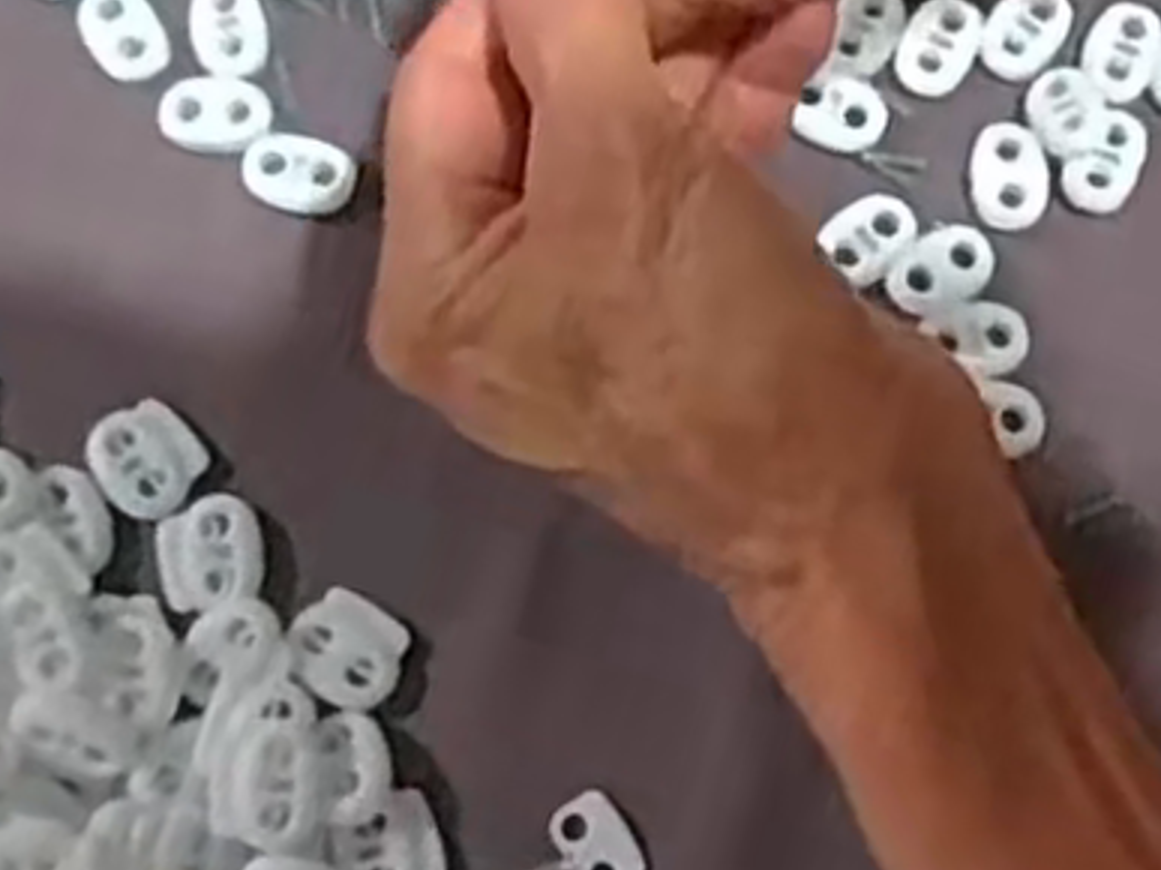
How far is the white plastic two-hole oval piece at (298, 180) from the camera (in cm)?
37.8
